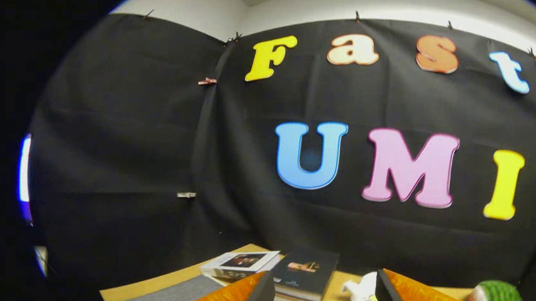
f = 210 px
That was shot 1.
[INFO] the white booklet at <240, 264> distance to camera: 0.587 metres
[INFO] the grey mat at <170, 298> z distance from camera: 0.307 metres
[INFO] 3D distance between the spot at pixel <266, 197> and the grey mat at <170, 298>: 0.699 metres
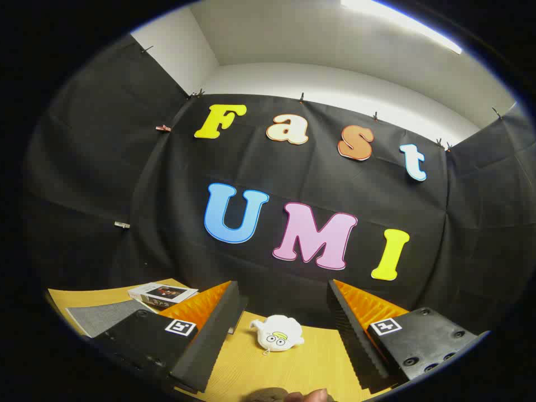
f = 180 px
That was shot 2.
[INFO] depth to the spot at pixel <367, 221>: 0.786 metres
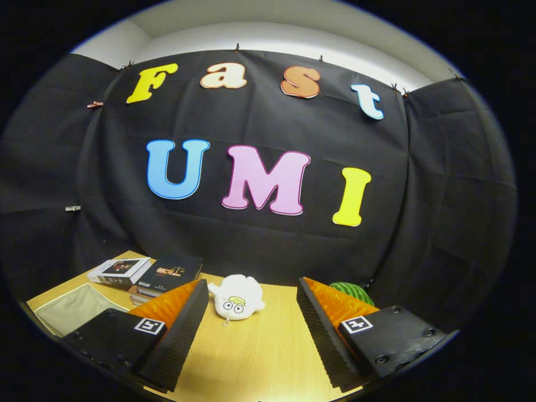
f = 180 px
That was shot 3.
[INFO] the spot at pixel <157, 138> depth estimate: 0.738 metres
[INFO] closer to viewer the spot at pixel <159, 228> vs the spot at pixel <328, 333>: the spot at pixel <328, 333>
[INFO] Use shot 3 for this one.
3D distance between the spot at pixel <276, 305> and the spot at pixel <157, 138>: 0.993 metres
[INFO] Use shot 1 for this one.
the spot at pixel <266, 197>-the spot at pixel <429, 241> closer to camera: the spot at pixel <429, 241>
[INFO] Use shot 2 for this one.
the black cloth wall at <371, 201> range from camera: 0.806 metres
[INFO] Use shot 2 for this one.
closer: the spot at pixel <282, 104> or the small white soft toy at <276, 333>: the small white soft toy at <276, 333>
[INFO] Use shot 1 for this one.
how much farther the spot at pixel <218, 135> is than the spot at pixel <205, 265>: 0.569 metres
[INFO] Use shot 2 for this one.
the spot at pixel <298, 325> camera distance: 0.485 metres
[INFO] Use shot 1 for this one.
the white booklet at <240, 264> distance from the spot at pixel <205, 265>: 0.168 metres
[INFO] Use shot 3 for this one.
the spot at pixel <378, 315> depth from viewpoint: 0.064 metres
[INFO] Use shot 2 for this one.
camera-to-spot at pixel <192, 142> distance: 1.107 metres
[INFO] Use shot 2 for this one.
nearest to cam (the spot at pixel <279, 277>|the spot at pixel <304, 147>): the spot at pixel <279, 277>
